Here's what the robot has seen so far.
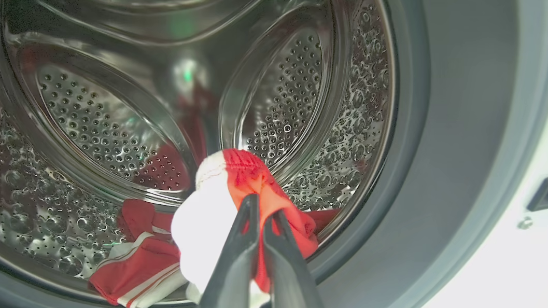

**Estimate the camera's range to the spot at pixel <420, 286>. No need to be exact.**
Approx. 5 inches.

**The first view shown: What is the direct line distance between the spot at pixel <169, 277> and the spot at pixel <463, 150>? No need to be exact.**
Approx. 8 inches.

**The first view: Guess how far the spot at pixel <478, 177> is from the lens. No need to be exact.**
Approx. 4 inches.

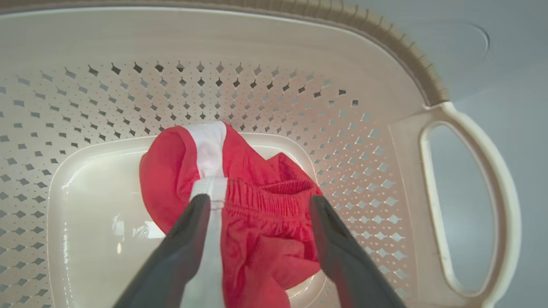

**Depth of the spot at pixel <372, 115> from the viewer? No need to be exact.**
Approx. 6 inches.

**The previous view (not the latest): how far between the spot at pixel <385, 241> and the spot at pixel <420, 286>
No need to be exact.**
Approx. 1 inch.

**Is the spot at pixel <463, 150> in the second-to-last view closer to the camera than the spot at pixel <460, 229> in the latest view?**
Yes.

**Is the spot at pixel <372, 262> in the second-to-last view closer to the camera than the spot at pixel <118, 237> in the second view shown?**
Yes.

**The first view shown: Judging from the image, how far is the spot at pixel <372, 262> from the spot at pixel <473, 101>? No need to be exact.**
Approx. 4 inches.

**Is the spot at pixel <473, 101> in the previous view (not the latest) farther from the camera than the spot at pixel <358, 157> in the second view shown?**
No.

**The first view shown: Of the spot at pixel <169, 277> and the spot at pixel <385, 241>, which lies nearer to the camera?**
The spot at pixel <385, 241>.

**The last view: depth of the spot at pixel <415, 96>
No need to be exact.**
Approx. 5 inches.

